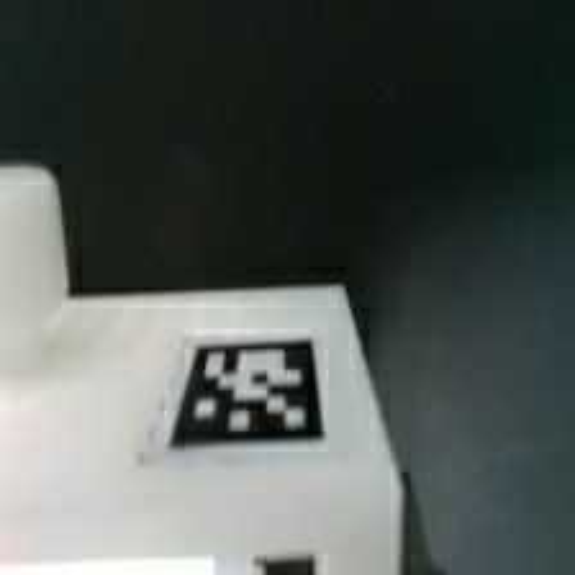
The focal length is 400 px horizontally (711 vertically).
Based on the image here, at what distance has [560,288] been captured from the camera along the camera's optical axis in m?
0.095

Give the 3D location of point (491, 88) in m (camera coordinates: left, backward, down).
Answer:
(-0.042, -0.085, -0.023)

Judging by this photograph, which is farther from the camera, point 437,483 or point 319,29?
point 437,483

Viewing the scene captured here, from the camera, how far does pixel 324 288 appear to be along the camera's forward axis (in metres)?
0.091

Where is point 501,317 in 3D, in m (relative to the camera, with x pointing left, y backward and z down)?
(-0.049, -0.096, 0.004)

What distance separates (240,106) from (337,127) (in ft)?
0.067

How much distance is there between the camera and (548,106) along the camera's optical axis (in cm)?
8.7

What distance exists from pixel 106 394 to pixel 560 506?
0.366ft

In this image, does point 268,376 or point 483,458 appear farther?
point 483,458

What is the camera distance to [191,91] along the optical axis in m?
0.083

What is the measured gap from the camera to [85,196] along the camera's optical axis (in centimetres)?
8.6

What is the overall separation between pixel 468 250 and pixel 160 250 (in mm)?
69

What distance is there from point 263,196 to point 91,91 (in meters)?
0.036

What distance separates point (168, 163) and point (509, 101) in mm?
72

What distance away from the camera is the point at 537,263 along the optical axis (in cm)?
9.4

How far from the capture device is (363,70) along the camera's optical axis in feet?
0.273

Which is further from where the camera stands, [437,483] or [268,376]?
[437,483]

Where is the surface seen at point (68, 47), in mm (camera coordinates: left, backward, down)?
(44, -80, -26)

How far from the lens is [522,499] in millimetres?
106

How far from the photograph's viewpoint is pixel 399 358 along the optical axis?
9.6cm
